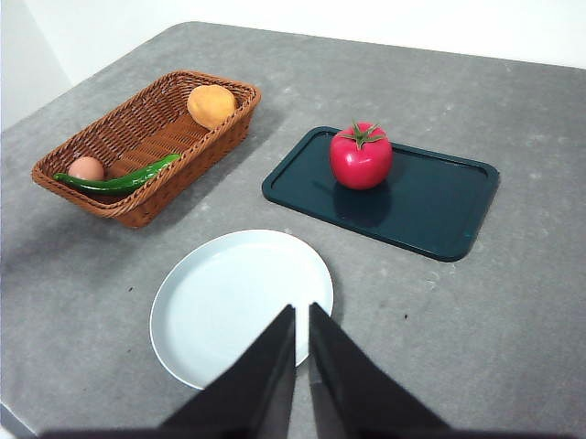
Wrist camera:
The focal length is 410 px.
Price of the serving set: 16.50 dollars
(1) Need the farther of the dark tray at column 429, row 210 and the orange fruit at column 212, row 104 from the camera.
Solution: The orange fruit
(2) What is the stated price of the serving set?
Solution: The stated price of the serving set is 16.50 dollars.
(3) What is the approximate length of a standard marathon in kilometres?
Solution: A standard marathon is approximately 42.2 kilometres long.
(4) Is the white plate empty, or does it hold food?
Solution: It is empty.
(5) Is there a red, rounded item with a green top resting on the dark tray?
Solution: Yes, there is.
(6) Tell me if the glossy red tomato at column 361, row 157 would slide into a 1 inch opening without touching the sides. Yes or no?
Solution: No
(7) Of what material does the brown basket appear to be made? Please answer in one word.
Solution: Wicker
